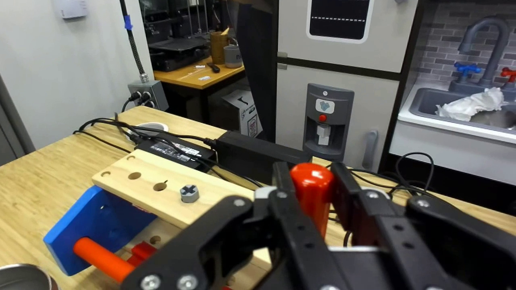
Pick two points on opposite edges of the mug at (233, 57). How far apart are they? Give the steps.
True span: about 9.8 cm
Edges: (232, 45), (234, 67)
Apparent span = sqrt((234 - 232)^2 + (67 - 45)^2) = 22 px
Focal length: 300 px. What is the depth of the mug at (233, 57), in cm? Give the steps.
Depth = focal length * true span / apparent span = 300 * 9.8 / 22 = 133.6 cm
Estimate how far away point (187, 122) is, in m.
0.704
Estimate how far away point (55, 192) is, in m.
0.496
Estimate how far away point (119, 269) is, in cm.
28.2
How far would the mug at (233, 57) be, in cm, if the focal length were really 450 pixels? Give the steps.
Depth = focal length * true span / apparent span = 450 * 9.8 / 22 = 200.5 cm
